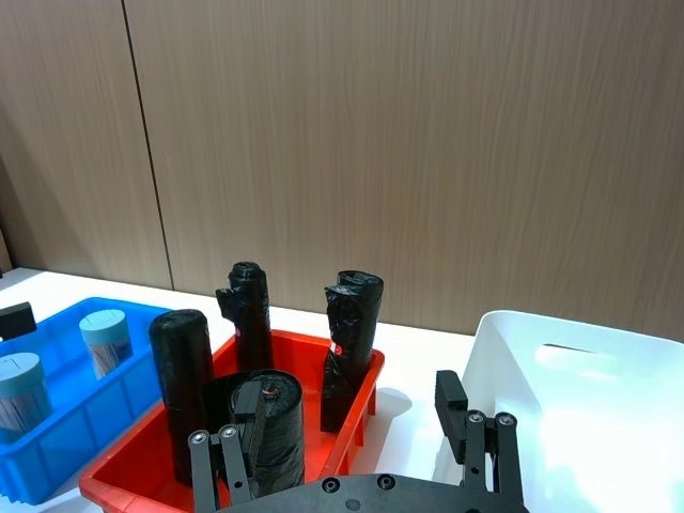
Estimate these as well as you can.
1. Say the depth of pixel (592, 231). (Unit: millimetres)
about 523 mm
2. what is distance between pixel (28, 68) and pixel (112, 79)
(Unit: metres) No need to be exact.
about 0.16 m
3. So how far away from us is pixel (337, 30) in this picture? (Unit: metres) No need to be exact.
about 0.53 m
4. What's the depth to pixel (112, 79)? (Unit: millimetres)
about 649 mm
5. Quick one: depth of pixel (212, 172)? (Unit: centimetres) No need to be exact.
about 66 cm
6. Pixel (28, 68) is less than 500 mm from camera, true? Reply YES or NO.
NO
